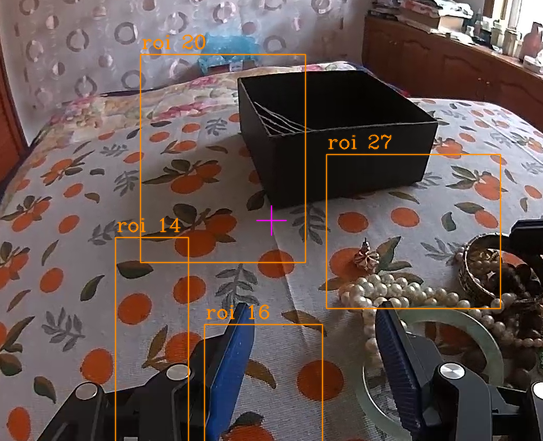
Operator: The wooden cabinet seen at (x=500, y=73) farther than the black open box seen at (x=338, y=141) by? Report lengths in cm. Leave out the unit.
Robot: 87.9
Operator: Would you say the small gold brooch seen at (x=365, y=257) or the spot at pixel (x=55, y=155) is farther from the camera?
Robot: spot at pixel (x=55, y=155)
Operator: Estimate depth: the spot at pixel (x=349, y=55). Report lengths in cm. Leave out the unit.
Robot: 206.8
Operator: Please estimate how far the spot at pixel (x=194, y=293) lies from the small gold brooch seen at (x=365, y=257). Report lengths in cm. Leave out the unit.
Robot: 10.1
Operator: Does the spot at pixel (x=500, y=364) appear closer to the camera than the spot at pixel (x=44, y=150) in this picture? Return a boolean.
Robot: True
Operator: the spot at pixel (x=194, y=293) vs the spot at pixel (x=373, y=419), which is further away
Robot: spot at pixel (x=194, y=293)
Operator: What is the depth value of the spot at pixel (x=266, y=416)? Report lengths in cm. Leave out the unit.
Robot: 12.3
